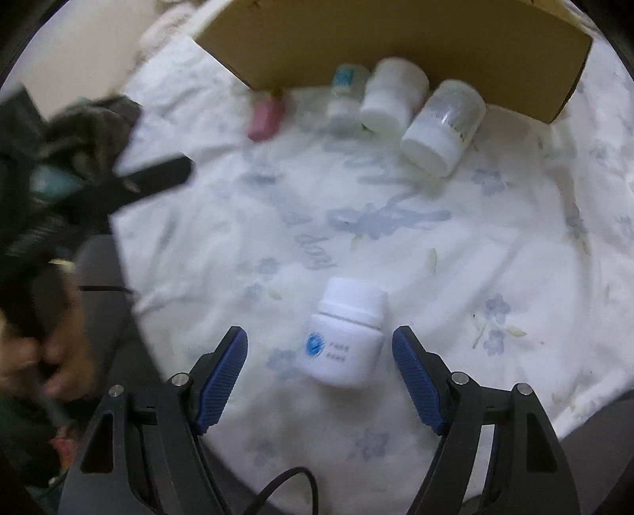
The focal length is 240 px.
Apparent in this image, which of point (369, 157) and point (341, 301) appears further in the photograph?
point (369, 157)

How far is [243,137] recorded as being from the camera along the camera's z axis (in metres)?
0.199

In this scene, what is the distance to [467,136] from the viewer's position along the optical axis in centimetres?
10.8

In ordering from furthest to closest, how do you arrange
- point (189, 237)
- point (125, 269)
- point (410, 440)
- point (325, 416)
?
point (125, 269) > point (189, 237) > point (325, 416) > point (410, 440)

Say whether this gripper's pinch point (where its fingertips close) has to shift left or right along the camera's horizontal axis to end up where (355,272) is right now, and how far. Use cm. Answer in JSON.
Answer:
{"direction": "right", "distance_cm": 2.1}

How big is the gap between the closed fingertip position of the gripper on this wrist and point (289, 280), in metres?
0.043

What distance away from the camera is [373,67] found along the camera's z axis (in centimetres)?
13.7

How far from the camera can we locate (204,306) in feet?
0.601

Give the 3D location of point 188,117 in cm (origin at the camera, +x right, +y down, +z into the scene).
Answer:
(-17.8, -20.2, 25.7)

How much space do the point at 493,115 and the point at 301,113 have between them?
156 mm

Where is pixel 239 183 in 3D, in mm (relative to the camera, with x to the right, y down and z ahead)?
(-65, -67, 188)

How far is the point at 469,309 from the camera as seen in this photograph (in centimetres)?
11.3

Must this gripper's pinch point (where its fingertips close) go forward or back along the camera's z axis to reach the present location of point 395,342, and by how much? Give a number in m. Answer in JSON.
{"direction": "back", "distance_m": 0.019}

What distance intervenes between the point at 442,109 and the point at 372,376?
0.161 metres

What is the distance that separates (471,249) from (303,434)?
15.7cm

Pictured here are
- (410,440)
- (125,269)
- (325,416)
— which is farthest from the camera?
(125,269)

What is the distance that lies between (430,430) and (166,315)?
0.239m

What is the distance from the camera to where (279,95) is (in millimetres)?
195

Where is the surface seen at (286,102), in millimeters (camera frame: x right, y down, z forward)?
(-29, -150, 190)

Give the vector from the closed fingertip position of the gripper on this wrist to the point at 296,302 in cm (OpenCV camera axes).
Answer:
(-1.5, -1.2, 2.4)

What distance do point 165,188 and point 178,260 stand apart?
0.117 m

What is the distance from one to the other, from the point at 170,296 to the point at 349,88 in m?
0.234

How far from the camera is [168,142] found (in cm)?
26.5

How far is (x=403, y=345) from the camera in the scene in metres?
0.099

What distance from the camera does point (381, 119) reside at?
134mm

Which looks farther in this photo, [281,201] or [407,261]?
[281,201]
